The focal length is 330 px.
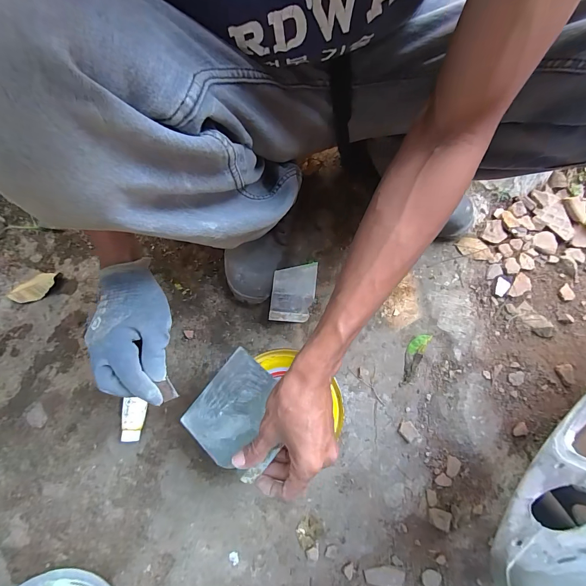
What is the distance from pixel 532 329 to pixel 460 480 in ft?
0.98

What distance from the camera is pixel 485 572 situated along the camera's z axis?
1.656 feet

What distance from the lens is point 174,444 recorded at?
53.1 centimetres

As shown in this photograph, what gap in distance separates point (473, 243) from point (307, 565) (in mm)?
629

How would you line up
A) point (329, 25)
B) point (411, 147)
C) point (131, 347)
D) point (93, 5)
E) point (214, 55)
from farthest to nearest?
point (131, 347) → point (411, 147) → point (329, 25) → point (214, 55) → point (93, 5)

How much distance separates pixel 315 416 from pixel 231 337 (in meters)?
0.29

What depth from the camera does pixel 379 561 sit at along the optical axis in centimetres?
51.7

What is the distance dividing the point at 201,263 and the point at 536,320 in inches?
24.63

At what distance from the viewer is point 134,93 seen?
0.17m

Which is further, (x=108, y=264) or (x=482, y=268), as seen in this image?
(x=482, y=268)

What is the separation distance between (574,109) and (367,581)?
2.212 feet

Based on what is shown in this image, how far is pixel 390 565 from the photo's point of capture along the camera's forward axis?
0.52 meters

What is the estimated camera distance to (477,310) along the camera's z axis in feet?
1.99

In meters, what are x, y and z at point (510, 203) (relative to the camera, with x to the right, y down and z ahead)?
(0.431, -0.177, 0.644)

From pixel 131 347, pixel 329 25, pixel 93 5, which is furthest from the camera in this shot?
pixel 131 347

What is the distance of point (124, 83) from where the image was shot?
165 millimetres

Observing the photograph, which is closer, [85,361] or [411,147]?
[411,147]

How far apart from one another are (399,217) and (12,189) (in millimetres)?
288

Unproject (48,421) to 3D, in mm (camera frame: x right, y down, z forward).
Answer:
(-406, 213, 538)

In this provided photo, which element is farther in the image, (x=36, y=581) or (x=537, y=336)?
(x=537, y=336)

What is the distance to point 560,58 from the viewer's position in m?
0.28

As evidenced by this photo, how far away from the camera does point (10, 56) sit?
0.14 meters

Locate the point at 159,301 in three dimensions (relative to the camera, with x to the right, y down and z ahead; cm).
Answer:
(-15.8, 1.0, 38.4)
